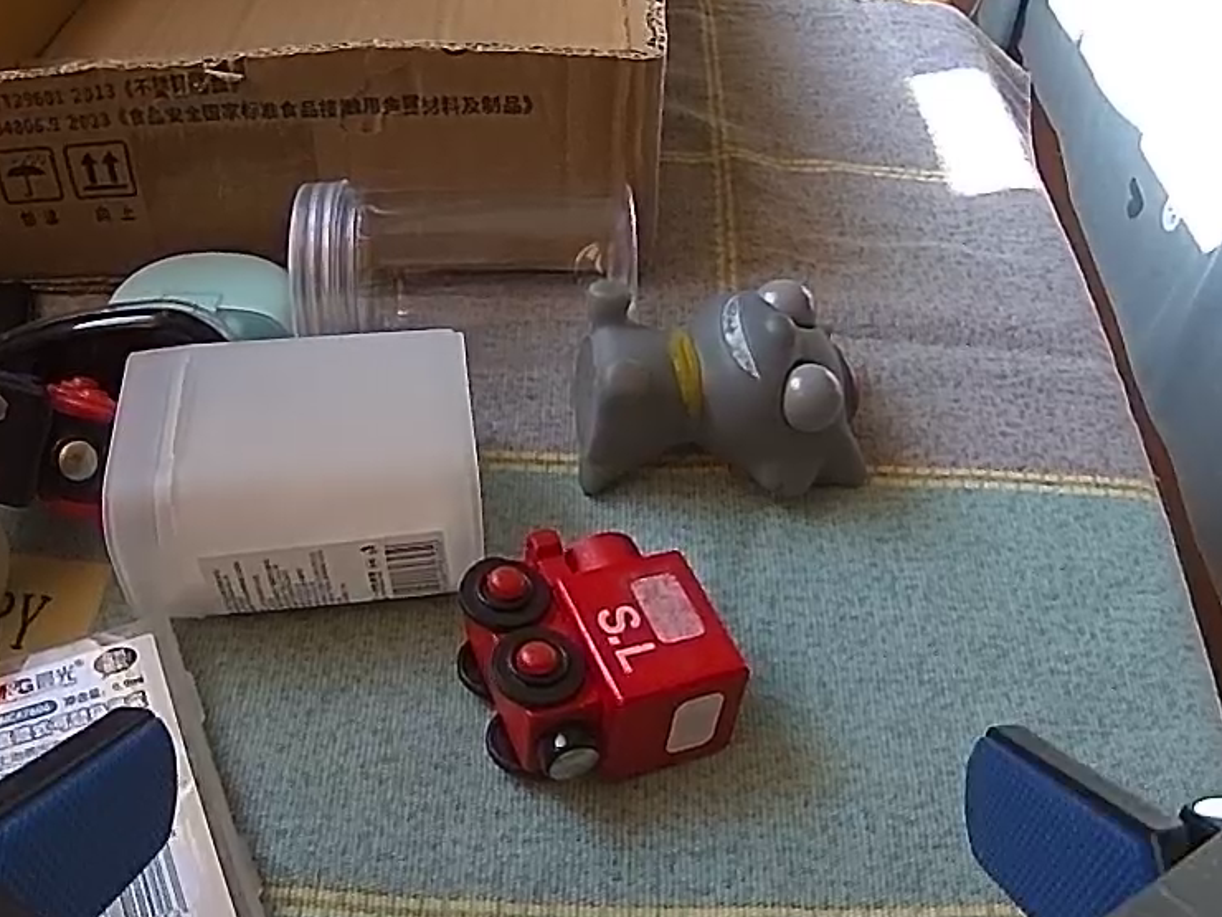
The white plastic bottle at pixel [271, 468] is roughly 82 mm across.
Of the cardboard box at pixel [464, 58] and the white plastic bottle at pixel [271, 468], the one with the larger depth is the cardboard box.
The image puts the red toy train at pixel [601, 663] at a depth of 239 mm.
